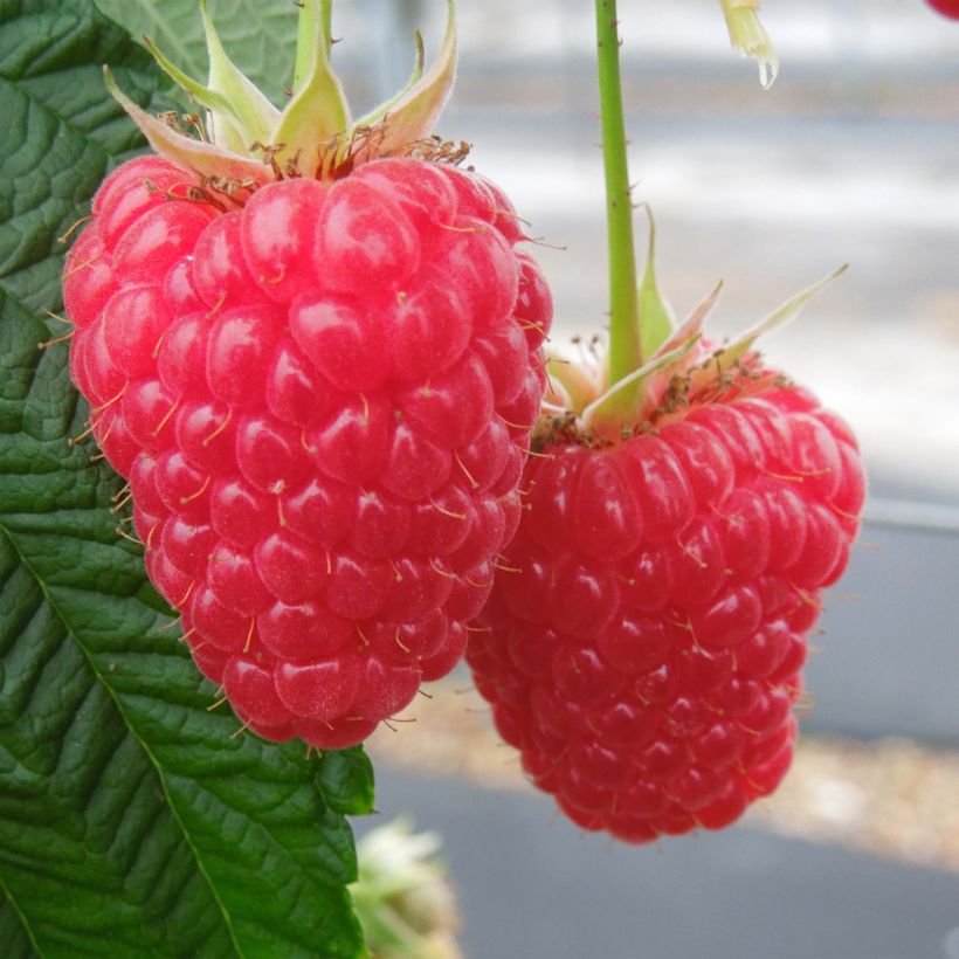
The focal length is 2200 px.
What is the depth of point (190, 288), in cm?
10.0
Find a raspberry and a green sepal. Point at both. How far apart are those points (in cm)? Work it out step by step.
Raspberry: at (312, 419), depth ~ 9.9 cm
Green sepal: at (187, 145), depth ~ 10.0 cm
Offset in the image plane ~ 1.4 cm
Depth offset = 10.0 - 9.9 = 0.1 cm
Total distance = sqrt(offset in the image plane**2 + depth offset**2) = sqrt(1.4**2 + 0.1**2) = 1.4 cm
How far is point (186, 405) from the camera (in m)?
0.10
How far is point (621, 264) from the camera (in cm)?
11.8
